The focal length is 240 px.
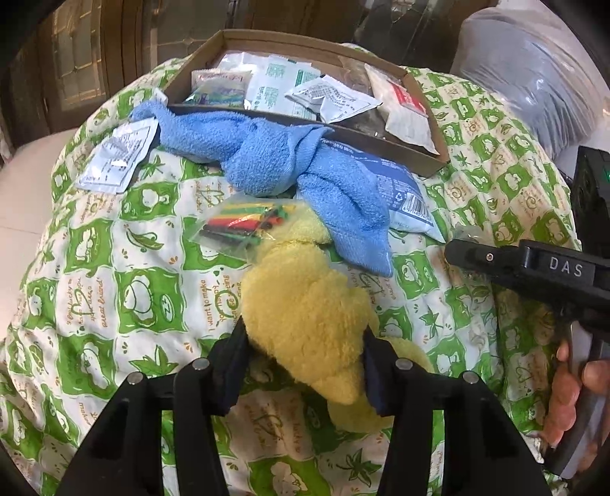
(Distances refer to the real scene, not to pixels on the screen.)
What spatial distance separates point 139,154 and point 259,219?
0.130m

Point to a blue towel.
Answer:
[275, 160]

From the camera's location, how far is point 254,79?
19.3 centimetres

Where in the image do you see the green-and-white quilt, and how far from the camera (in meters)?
(114, 298), 0.098 meters

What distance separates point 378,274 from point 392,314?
29 millimetres

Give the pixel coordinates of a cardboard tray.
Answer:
(400, 153)

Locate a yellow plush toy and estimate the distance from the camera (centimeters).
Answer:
[305,317], 9.3 centimeters

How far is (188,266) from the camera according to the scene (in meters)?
0.125

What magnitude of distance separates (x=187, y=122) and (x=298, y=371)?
0.176 m

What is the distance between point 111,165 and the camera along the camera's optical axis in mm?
136

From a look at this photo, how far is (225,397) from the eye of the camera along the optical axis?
0.065 metres

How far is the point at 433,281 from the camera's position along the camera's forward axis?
0.168 m

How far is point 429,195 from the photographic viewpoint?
21.9 cm

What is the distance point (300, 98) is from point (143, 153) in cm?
15.3

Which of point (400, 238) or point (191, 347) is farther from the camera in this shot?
point (400, 238)

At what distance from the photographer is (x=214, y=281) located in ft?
0.413

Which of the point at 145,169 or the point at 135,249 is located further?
the point at 145,169

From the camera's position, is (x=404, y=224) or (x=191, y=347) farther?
(x=404, y=224)

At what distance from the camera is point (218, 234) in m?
0.133

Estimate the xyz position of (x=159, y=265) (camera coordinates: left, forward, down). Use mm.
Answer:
(81, 115, 4)

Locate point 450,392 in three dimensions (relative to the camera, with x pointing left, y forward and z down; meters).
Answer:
(-0.053, 0.062, 0.048)

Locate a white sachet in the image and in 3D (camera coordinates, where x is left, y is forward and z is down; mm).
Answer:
(118, 157), at (158, 141, -86)
